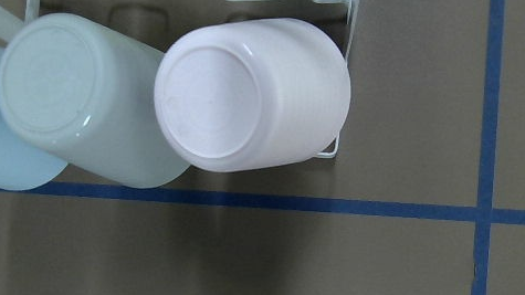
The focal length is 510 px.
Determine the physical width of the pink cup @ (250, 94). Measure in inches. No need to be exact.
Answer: Close to 2 in.
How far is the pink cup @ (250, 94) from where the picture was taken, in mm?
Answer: The depth is 196 mm.
